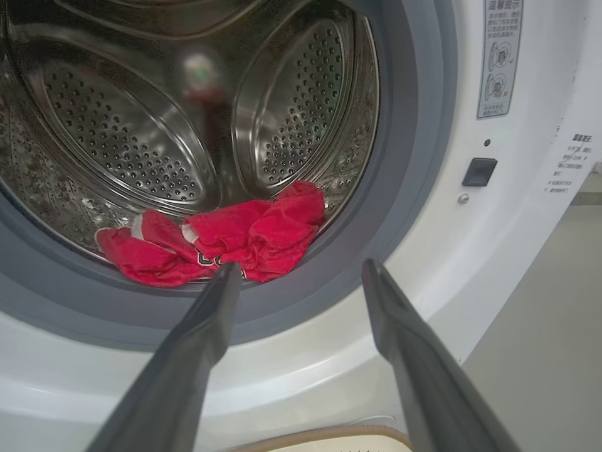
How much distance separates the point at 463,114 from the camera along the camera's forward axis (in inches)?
8.19

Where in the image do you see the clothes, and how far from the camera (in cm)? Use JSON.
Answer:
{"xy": [219, 235], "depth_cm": 31.4}

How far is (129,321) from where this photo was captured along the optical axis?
23.9 centimetres

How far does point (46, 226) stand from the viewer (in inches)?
10.34

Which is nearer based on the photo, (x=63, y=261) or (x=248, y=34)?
(x=63, y=261)

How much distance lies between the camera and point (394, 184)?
23.3cm

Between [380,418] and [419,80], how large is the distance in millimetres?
427

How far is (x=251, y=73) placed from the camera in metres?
0.459

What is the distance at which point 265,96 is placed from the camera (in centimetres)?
48.5

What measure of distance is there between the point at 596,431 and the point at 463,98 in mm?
756

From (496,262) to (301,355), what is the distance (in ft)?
0.682

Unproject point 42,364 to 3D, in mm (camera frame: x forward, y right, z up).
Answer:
(231, -208, -111)

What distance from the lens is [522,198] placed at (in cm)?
24.0

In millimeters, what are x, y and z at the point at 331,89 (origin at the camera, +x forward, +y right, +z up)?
(509, 50, 222)

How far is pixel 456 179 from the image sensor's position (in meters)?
0.236

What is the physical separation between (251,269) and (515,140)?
252 millimetres

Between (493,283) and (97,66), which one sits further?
(97,66)

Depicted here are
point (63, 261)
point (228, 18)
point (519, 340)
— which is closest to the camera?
point (63, 261)
